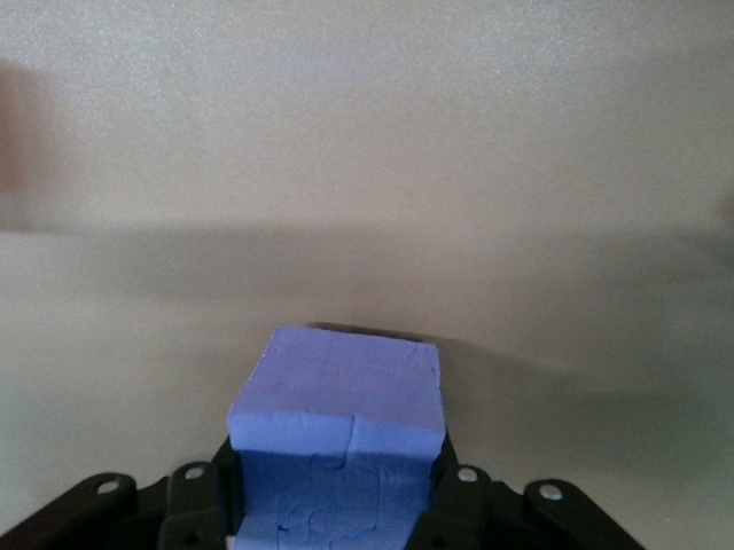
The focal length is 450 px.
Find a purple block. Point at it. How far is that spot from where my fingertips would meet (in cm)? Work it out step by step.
Where the fingertips would meet: at (342, 447), depth ≈ 16.4 cm
Purple block: at (337, 429), depth ≈ 12.3 cm
Ahead = object depth − fingertip depth = 12.3 − 16.4 = -4.1 cm
Right of the fingertips ≈ 0.1 cm
Down from the fingertips ≈ -2.1 cm
Distance = √(ahead² + right² + down²) = √((-4.1)² + 0.1² + (-2.1)²) = 4.6 cm
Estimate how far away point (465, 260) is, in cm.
17.3
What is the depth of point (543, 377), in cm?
18.4
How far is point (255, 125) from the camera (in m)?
0.166
